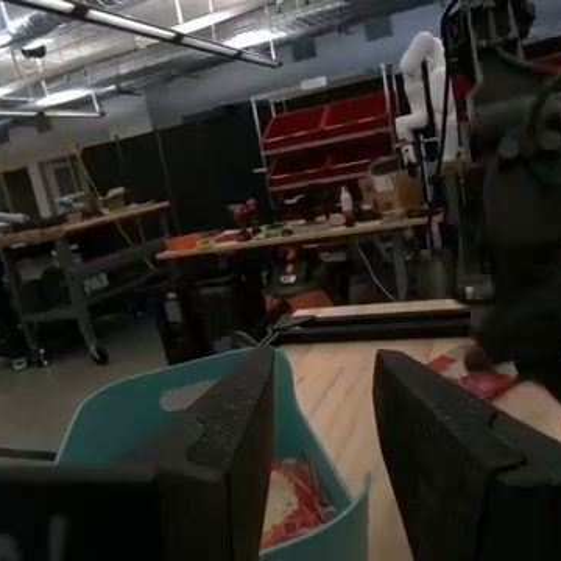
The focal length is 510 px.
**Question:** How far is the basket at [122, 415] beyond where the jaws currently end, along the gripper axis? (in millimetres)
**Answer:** 283 mm ahead.

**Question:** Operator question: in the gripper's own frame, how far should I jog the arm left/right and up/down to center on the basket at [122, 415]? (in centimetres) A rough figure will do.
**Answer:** It's 16 cm to the left and 21 cm down.

